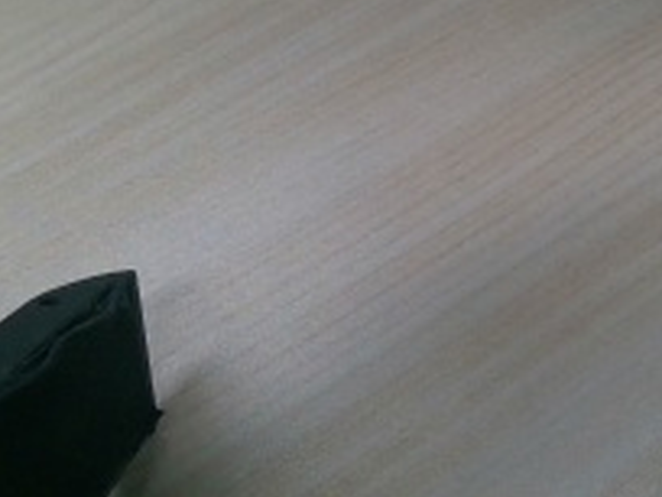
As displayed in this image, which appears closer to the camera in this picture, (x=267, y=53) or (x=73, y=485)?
(x=73, y=485)

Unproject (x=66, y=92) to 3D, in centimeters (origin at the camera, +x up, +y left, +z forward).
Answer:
(2.8, 4.7, 13.6)

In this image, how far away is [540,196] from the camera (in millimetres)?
114

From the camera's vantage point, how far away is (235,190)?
0.122 m

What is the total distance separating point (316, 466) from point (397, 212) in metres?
0.042

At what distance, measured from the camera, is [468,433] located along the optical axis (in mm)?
98

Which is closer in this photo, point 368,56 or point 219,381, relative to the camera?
point 219,381

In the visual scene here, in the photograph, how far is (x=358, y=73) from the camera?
0.130 metres

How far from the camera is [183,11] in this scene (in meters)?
0.141

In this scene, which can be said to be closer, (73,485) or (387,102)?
(73,485)

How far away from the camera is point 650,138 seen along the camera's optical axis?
116 mm

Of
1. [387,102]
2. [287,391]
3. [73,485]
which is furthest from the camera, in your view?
[387,102]

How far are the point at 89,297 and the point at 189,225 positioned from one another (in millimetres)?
39

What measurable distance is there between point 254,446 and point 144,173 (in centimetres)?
5.1

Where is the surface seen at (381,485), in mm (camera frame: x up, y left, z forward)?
(-33, -7, 97)

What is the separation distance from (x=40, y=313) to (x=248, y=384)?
1.40 inches

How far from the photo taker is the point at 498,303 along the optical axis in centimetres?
10.6

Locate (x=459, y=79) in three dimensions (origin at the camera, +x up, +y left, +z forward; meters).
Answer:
(0.030, -0.023, 0.126)

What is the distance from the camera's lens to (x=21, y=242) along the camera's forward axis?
122mm

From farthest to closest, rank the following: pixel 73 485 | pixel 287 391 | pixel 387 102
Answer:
pixel 387 102 > pixel 287 391 > pixel 73 485

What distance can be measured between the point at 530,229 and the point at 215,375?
2.13 inches

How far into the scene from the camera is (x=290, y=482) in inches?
3.90

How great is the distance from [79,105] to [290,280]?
0.053 metres
